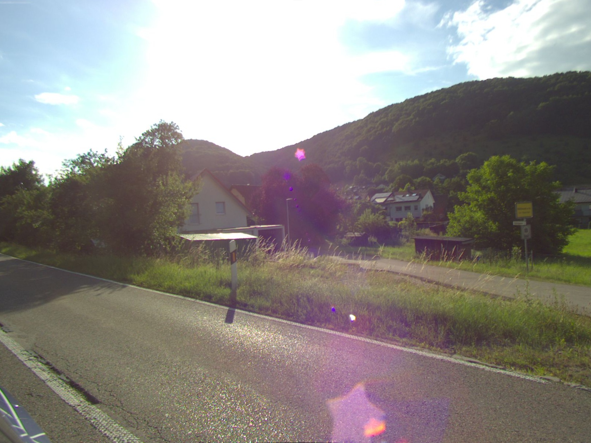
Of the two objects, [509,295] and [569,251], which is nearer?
[509,295]

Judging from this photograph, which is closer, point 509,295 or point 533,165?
point 509,295

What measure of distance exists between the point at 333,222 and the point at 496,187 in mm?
16506

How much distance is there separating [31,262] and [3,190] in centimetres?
3083

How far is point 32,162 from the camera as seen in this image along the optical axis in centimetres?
4285

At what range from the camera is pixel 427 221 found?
250 ft

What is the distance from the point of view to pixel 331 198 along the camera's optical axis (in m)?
42.7

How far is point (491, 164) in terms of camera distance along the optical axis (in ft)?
106

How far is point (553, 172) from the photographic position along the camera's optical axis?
30630 mm

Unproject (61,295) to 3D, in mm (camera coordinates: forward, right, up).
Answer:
(7888, -4960, -1529)

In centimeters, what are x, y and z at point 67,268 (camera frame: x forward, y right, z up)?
(1308, -803, -162)

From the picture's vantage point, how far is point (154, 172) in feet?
55.1

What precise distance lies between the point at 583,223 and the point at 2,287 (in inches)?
3701

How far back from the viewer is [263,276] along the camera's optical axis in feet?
26.2

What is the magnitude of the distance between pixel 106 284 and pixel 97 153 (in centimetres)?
1662

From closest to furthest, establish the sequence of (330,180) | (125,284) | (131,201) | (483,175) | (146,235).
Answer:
(125,284), (131,201), (146,235), (483,175), (330,180)

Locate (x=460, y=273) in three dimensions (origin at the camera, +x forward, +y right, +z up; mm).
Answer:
(16844, 7586, -2323)

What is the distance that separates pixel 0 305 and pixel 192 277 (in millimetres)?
3573

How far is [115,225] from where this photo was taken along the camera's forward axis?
1435 cm

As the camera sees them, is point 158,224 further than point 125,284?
Yes

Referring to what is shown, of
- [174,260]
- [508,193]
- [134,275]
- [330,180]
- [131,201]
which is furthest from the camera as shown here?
[330,180]

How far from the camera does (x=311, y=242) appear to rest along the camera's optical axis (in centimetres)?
4195

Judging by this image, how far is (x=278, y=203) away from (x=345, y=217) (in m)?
8.55
